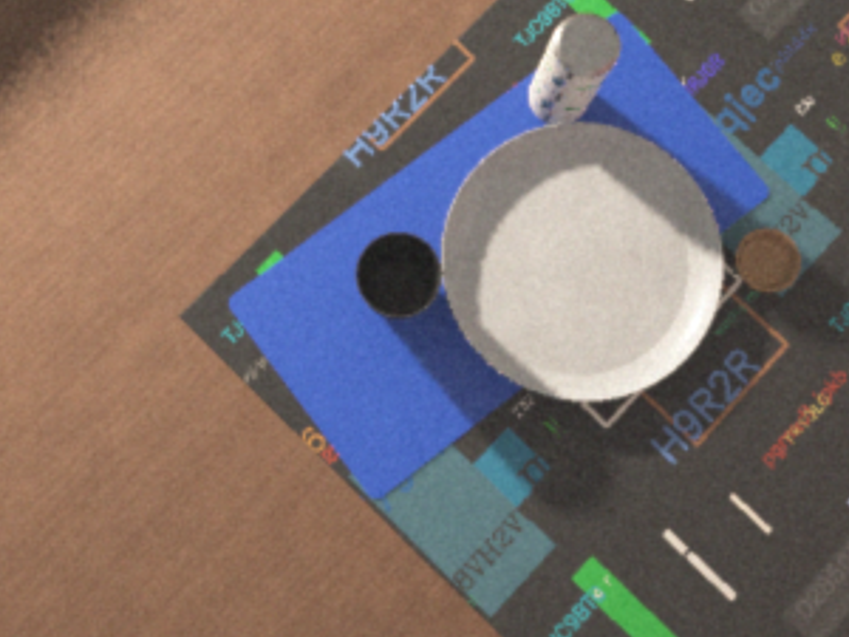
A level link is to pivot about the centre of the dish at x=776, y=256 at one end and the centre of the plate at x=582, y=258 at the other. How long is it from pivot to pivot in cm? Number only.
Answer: 16.7
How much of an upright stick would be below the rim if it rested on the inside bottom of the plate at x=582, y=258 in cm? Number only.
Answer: 2.2
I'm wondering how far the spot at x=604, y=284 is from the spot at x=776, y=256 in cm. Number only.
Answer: 15.7
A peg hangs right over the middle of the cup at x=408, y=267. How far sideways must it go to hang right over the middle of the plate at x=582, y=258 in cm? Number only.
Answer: 16.0
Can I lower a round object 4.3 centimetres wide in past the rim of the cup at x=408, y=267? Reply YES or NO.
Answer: YES
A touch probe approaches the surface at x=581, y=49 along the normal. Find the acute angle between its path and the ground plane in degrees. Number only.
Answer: 89
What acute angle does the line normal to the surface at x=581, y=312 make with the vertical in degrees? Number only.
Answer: 0
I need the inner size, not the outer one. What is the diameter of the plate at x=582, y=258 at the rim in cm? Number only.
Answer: 24.0
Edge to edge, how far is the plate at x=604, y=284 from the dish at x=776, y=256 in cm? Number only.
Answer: 2.1
